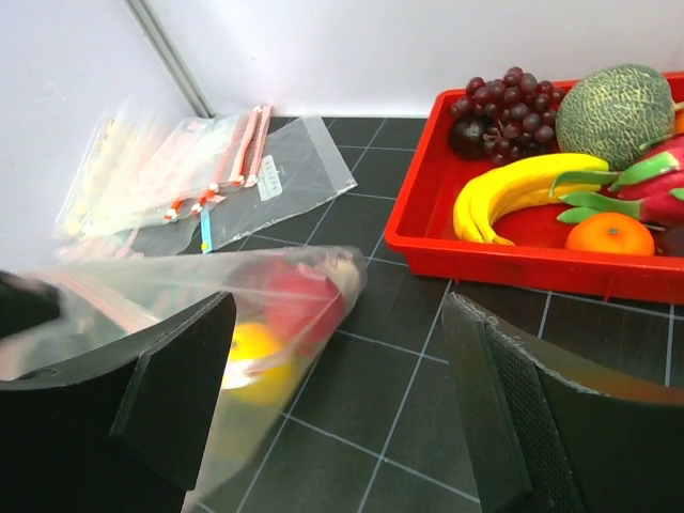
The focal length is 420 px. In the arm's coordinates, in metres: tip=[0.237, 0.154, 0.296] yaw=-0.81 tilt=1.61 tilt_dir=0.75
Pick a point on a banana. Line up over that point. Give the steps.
Banana: at (524, 176)
Where the gripper would land: (444, 494)
Error right in the picture ≈ 0.140 m
Error up in the picture ≈ 0.285 m
Picture right, in the arm's axes = (cos(yaw), sin(yaw)) = (cos(-0.81), sin(-0.81)) = (0.689, -0.724)
Picture up, in the arm's axes = (-sin(yaw), cos(yaw)) = (0.724, 0.689)
Move = error right × picture right + error up × picture up = 0.140 × (0.689, -0.724) + 0.285 × (0.724, 0.689) = (0.303, 0.095) m
Target = tip + move = (0.237, 0.154) + (0.303, 0.095) = (0.540, 0.249) m
Distance to move = √(0.303² + 0.095²) = 0.318 m
Lined up already (within 0.02 m)? 0.318 ≥ 0.02, so no
